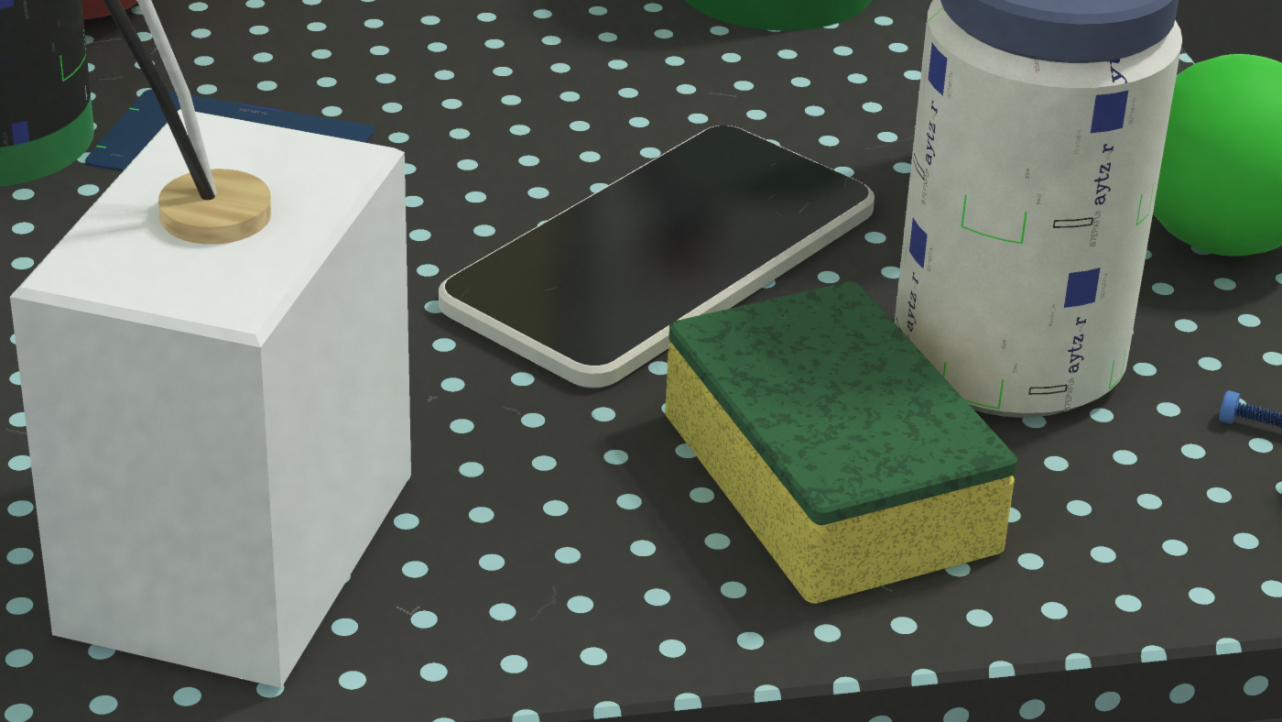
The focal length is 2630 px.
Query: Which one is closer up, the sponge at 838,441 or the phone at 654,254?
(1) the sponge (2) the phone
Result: 1
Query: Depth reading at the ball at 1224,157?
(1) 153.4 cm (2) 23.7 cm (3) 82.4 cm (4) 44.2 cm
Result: 3
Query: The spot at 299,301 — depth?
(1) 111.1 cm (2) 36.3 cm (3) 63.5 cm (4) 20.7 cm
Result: 3
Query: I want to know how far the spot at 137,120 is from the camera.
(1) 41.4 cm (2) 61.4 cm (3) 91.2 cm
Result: 3
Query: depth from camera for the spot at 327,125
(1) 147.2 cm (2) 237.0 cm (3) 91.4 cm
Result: 3
